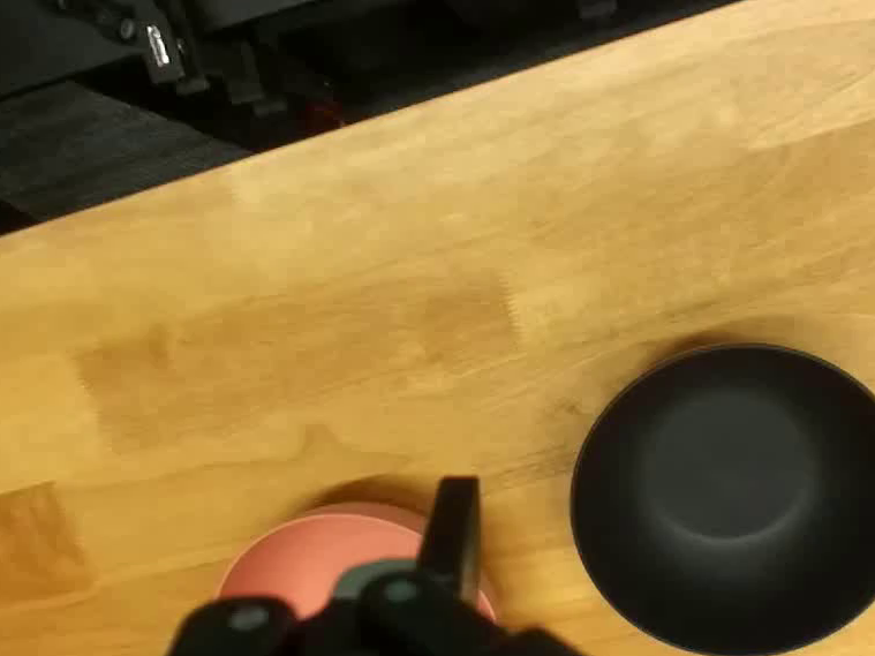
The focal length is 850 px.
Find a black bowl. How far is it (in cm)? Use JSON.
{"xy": [743, 485], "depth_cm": 48.2}
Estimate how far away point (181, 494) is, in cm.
53.5
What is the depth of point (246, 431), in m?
0.52
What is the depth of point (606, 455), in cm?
46.4
